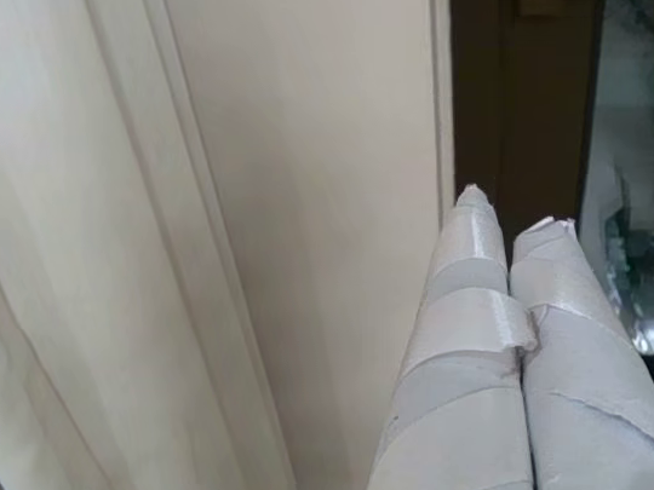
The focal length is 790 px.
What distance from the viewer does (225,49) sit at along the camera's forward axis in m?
0.517

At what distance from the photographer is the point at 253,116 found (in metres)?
0.547

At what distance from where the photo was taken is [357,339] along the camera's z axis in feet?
2.271

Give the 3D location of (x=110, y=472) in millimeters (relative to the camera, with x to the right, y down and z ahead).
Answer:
(-145, 157, 544)

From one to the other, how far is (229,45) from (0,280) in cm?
19.7

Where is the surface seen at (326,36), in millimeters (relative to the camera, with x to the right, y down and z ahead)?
(2, -124, 489)

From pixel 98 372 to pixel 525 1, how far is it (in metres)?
0.371

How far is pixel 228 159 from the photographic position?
579 mm

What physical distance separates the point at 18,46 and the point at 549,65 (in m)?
0.349

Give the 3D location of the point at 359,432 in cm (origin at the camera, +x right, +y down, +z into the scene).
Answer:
(3.4, 19.2, 78.1)

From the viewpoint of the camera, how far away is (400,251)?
23.40 inches

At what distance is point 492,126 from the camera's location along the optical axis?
0.611 meters

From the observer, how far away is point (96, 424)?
20.42 inches

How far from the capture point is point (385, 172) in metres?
0.543

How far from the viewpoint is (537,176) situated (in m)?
0.629
